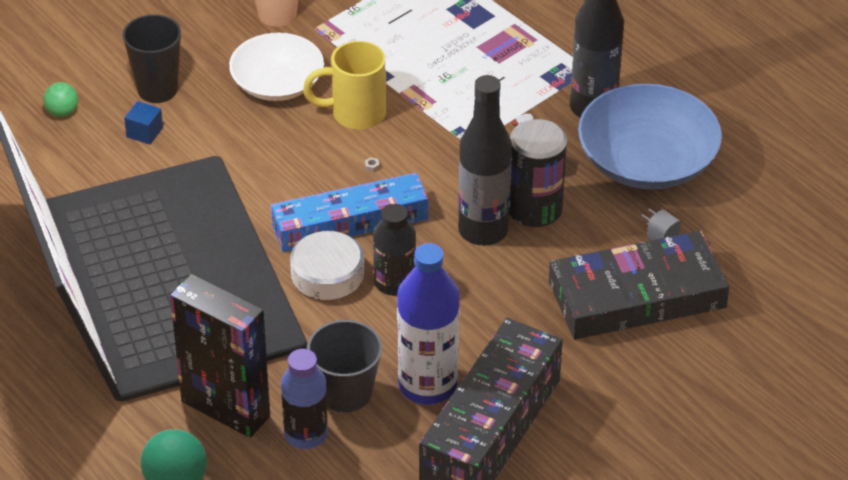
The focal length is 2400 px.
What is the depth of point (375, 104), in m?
2.958
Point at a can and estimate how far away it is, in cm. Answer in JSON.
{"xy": [327, 265], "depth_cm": 276.8}
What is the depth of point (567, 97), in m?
3.021
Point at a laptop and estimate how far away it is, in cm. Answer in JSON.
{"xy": [145, 257], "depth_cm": 280.7}
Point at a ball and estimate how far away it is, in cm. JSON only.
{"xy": [173, 457], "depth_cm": 253.0}
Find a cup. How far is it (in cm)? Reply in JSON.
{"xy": [347, 362], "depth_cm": 268.6}
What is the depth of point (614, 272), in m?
2.759
